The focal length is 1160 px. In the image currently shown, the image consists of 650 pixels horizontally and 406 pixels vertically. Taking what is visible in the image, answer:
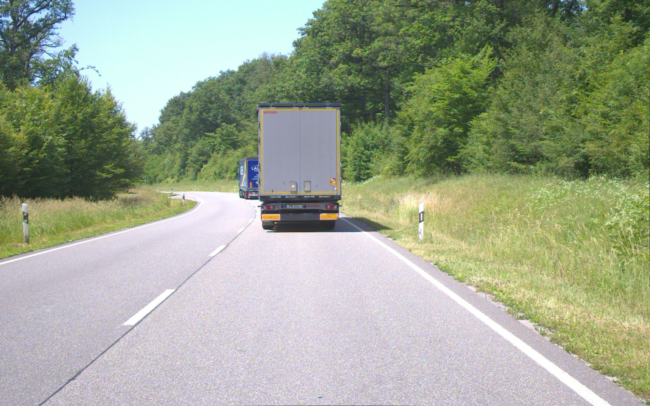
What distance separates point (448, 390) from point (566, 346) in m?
2.80

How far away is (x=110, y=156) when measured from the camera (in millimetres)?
74485

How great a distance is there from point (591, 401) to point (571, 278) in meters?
10.9

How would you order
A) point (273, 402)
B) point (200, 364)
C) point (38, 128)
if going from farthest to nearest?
point (38, 128), point (200, 364), point (273, 402)

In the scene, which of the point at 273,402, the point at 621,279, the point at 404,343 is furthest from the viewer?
the point at 621,279

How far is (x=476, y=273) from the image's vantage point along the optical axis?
19241 millimetres

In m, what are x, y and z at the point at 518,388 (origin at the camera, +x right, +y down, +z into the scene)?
(1.45, 1.39, 8.58)

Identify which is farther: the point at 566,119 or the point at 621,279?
the point at 566,119

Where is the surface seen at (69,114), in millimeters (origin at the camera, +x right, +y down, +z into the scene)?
(-14852, -4893, 67896)

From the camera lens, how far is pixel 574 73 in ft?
141

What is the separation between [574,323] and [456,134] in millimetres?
52483

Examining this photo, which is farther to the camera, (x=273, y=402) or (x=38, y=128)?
(x=38, y=128)

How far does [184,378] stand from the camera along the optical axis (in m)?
8.96

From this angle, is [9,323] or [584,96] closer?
[9,323]

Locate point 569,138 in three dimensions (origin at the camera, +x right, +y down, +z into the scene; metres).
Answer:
(9.26, -2.23, 43.46)

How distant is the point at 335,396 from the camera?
8.20 meters

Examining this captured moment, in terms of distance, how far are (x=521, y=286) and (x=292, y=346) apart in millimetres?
6449

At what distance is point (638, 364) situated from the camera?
9649mm

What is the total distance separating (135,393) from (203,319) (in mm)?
4428

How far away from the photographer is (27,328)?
1208cm

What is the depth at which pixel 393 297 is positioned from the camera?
1544 centimetres

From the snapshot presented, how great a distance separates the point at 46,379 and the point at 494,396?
11.2 ft

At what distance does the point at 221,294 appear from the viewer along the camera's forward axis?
15.7m
